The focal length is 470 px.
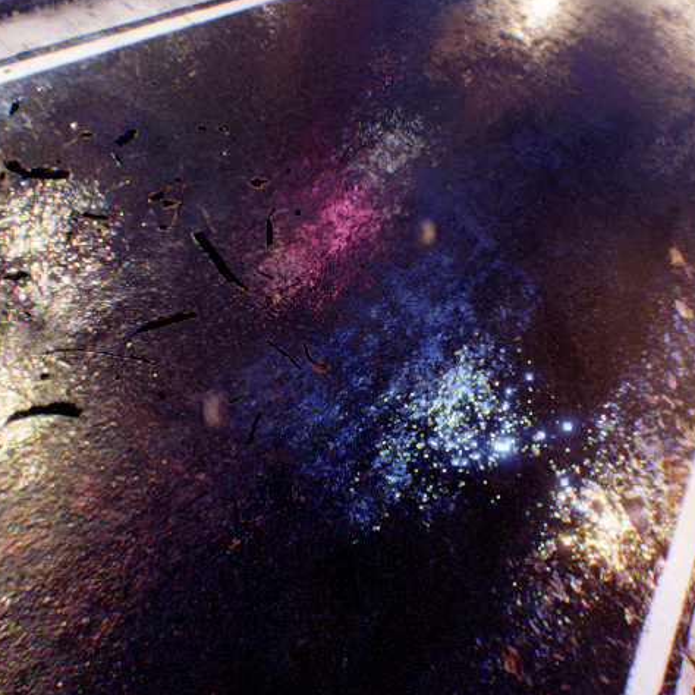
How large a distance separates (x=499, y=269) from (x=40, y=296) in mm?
2915

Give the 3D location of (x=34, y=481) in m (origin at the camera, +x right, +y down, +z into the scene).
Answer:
(-1.37, 0.58, 2.07)

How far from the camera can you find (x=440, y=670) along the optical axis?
216cm

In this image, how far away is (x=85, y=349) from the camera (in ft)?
7.80

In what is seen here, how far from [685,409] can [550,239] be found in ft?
4.90

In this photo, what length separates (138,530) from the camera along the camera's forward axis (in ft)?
6.87

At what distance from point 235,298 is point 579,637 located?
245 cm

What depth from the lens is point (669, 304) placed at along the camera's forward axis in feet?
12.1

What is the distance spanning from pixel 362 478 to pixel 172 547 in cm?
93

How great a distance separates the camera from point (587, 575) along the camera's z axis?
8.29 feet

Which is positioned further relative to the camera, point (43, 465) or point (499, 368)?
point (499, 368)

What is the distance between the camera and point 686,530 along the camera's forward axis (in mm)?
2799

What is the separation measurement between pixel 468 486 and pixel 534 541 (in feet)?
1.37

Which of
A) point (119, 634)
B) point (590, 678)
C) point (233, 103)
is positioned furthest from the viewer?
point (233, 103)

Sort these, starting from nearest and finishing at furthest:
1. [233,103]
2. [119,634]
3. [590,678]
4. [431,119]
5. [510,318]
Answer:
[119,634] → [590,678] → [510,318] → [233,103] → [431,119]

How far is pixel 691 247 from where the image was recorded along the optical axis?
13.5ft

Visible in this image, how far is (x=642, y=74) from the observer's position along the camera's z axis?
5.62 m

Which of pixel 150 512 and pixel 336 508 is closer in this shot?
pixel 150 512

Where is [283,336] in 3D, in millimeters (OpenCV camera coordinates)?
(-371, -74, 2704)

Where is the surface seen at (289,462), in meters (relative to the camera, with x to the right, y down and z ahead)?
(-0.29, 0.56, 2.39)

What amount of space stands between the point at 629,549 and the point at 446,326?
5.07 ft

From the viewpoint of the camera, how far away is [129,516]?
2.11 meters

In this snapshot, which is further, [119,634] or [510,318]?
[510,318]
